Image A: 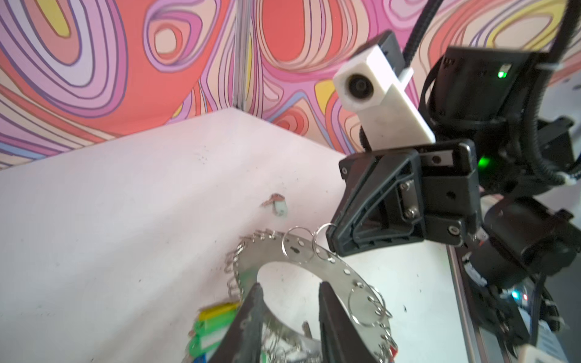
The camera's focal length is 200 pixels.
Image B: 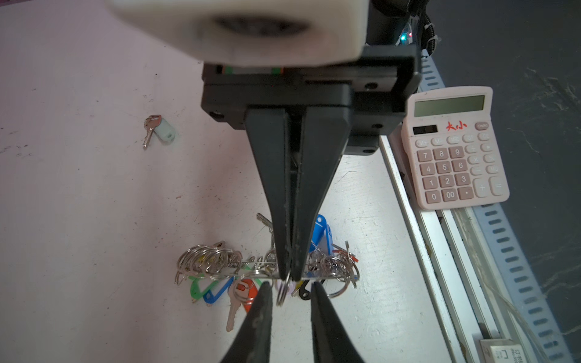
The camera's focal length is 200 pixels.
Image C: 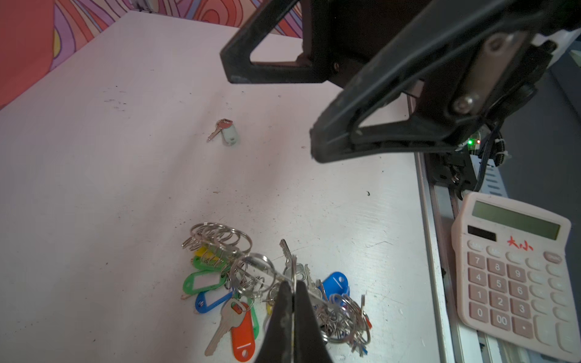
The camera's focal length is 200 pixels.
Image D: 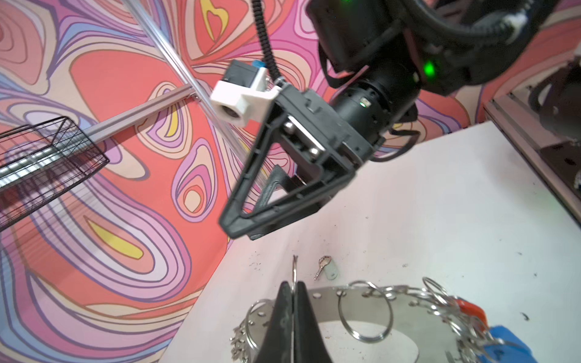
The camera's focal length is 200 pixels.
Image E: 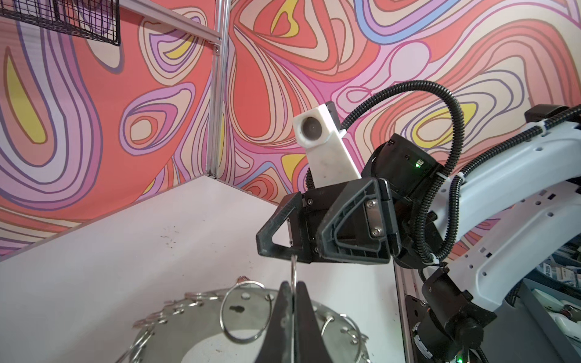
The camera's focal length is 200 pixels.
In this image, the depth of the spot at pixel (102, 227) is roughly 480mm.
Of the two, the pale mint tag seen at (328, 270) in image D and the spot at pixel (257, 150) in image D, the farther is the pale mint tag seen at (328, 270) in image D.
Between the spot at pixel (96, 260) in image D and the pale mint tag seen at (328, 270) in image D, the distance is 518mm.
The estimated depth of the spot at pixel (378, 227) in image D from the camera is 396mm.
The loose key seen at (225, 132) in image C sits 343mm from the camera.
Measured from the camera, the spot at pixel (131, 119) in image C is 356mm away.
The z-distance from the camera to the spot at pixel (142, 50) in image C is 456mm.
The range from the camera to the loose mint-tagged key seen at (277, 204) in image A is 391mm.
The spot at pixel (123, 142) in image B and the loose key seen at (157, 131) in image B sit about 56mm from each other.
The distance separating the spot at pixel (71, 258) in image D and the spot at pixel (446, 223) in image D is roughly 733mm.
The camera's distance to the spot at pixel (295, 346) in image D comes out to 63mm.
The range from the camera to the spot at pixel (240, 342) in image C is 215mm.
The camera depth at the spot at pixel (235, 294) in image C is 234mm.
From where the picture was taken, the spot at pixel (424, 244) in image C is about 274mm away.
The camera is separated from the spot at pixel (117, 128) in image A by 491mm.
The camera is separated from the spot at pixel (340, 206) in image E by 154mm.
